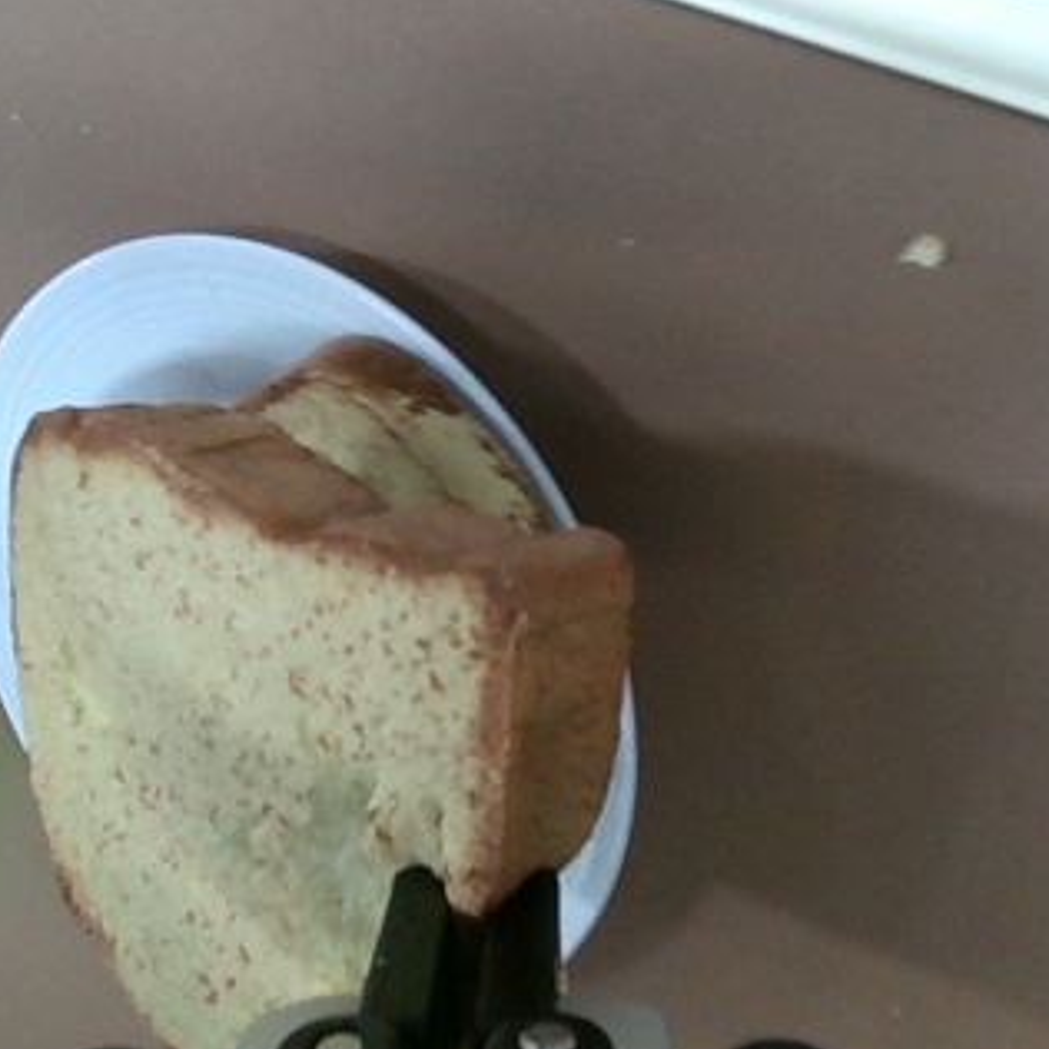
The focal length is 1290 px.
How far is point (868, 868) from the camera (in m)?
0.302
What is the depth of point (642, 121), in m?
0.276
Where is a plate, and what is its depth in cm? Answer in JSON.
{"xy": [78, 350], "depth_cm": 33.3}
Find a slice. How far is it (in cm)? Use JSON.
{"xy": [307, 698], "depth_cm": 17.2}
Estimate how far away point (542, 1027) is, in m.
0.118
